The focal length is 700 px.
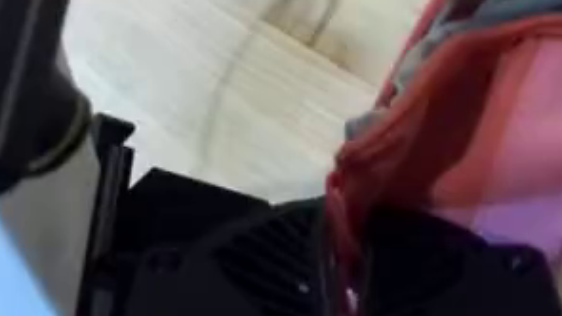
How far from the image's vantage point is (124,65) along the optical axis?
47.9cm

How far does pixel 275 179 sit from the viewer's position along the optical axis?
395 mm

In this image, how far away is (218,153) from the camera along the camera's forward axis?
421 millimetres

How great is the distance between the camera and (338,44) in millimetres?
389

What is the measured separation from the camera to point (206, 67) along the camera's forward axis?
43.9 cm

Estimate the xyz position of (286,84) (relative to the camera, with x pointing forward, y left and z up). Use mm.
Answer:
(403, -4, 42)

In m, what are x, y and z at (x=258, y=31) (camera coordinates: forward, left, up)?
(0.422, 0.013, 0.077)

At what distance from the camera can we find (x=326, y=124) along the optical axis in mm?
383

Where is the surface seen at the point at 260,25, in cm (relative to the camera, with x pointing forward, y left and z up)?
(42.3, 1.2, 8.0)

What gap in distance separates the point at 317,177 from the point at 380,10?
98 mm

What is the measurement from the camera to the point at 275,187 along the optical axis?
0.394 metres

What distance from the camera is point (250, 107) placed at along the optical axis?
16.29 inches

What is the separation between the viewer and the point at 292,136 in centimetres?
39.4
